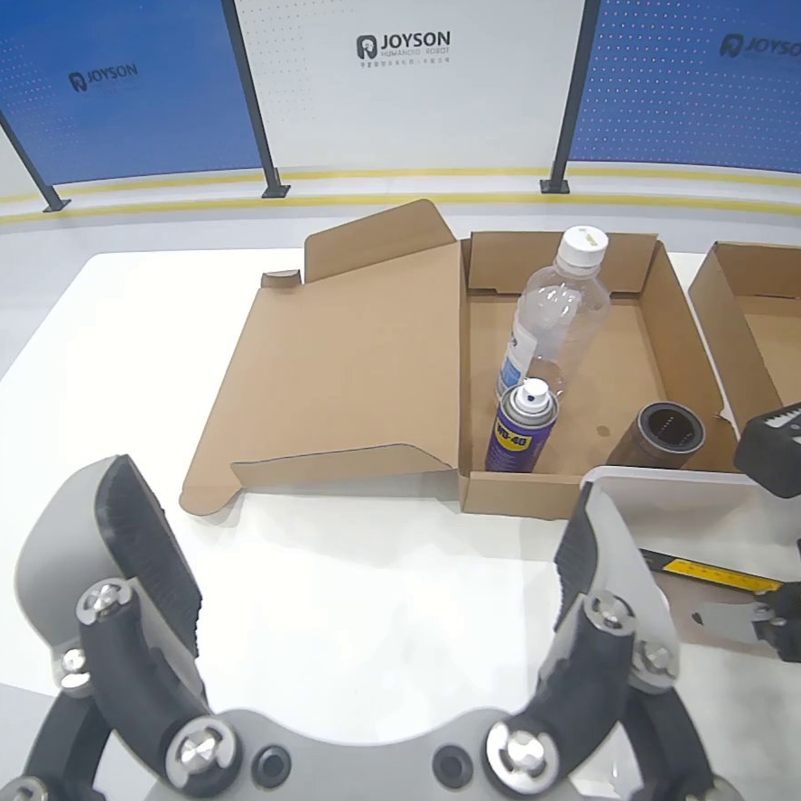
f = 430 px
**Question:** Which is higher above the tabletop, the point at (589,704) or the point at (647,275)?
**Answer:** the point at (589,704)

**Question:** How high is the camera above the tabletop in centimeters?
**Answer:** 36.5 cm

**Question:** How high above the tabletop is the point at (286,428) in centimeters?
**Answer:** 2.6 cm

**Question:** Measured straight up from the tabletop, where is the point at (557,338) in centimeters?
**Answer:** 11.9 cm

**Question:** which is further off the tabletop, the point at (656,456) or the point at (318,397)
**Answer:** the point at (656,456)

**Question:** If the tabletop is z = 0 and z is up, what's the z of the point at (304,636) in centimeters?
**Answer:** 0.0 cm

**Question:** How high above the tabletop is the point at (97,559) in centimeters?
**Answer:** 28.5 cm

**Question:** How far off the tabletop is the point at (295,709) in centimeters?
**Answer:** 0.0 cm

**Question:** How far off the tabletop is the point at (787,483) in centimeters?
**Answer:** 17.4 cm

